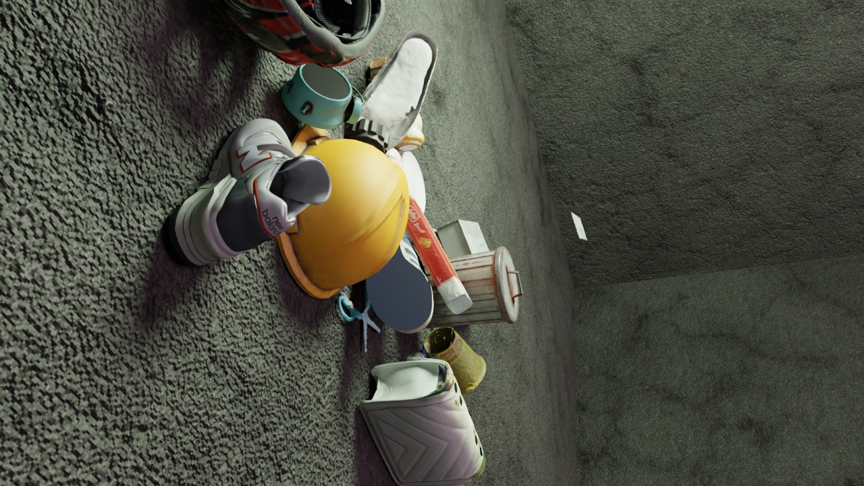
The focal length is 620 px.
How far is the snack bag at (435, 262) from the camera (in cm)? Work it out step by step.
Edges: (409, 197), (469, 308)
Real span across the view ≈ 20.1 cm
Span in pixels = √((469 - 409)² + (308 - 197)²) = 126 px
Distance from the camera = focal length × real span / span in pixels = 620 × 20.1 / 126 = 98.9 cm
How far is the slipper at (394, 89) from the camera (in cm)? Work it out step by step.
Edges: (433, 39), (377, 124)
Real span across the view ≈ 16.8 cm
Span in pixels = √((433 - 377)² + (124 - 39)²) = 102 px
Distance from the camera = focal length × real span / span in pixels = 620 × 16.8 / 102 = 102.1 cm
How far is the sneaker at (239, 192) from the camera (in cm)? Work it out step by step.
Edges: (288, 137), (181, 260)
Real span across the view ≈ 17.1 cm
Span in pixels = √((288 - 181)² + (260 - 137)²) = 163 px
Distance from the camera = focal length × real span / span in pixels = 620 × 17.1 / 163 = 65.0 cm
